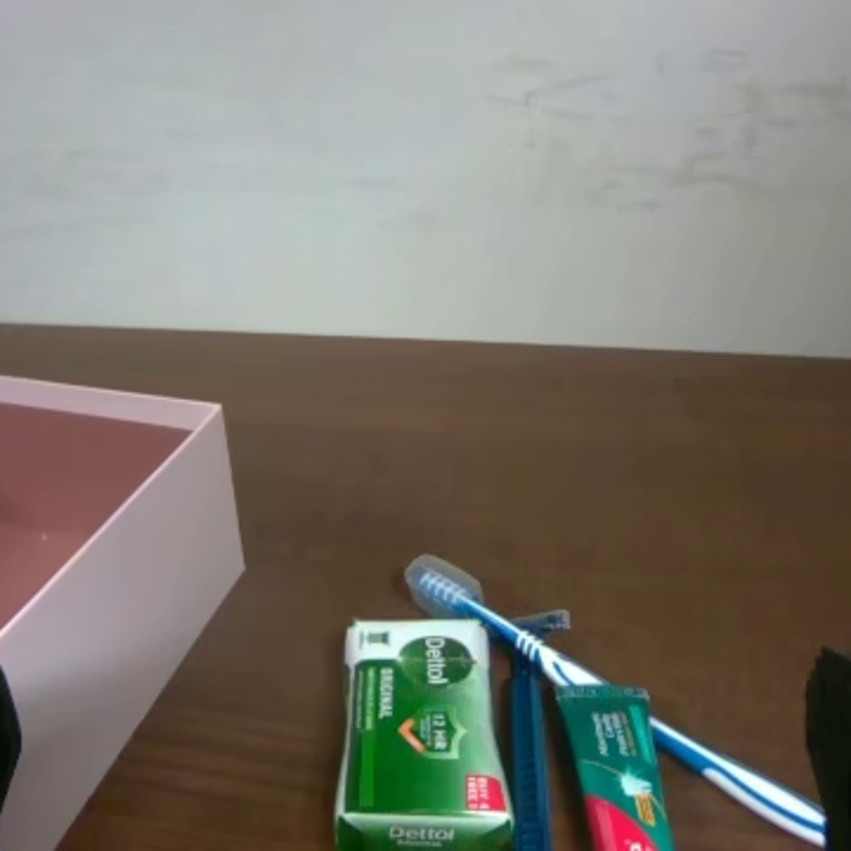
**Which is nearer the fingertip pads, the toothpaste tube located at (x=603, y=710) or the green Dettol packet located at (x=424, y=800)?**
The green Dettol packet — that one's closer.

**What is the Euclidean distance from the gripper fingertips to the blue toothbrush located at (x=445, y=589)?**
The fingertips are 244 millimetres from the blue toothbrush located at (x=445, y=589).

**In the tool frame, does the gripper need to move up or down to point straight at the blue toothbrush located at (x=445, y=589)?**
To aim directly at the blue toothbrush located at (x=445, y=589), the end effector must shift, in its own frame, down.

